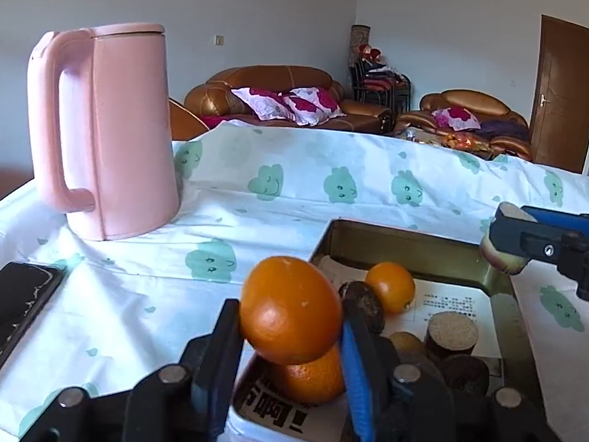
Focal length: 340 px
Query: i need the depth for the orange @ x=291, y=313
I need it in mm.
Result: Roughly 100mm from the viewpoint.
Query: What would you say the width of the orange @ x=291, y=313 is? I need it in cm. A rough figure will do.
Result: I'd say 3cm.
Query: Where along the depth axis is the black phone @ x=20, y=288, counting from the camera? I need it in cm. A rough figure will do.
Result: Looks like 22cm.
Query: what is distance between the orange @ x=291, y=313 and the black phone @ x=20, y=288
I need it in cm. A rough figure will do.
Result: The distance is about 26cm.
